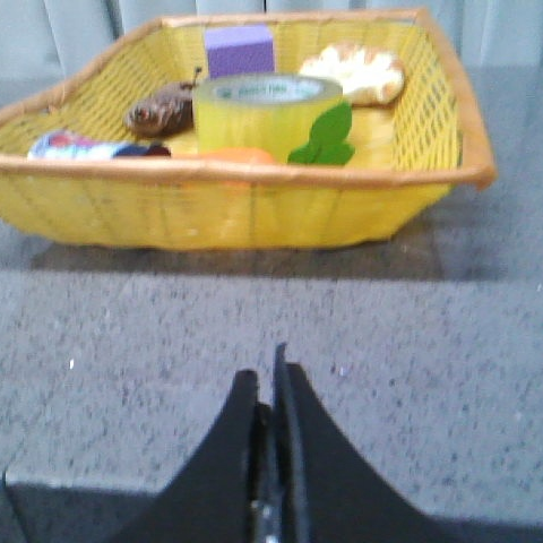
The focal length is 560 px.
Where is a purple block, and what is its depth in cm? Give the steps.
Position in the image: (240, 50)
Opposite edges: (208, 54), (273, 47)
Size in pixels = sqrt((273 - 208)**2 + (54 - 47)**2) = 65 px
Real size ~ 5.8 cm
Depth = focal length * real size / size in pixels = 560 * 5.8 / 65 = 50.0 cm
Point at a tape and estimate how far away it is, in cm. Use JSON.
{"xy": [266, 114], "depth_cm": 36.4}
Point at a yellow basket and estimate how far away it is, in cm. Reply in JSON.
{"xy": [218, 208], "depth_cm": 27.6}
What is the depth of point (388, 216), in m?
0.276
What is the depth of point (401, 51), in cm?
54.7
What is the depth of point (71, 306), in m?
0.280
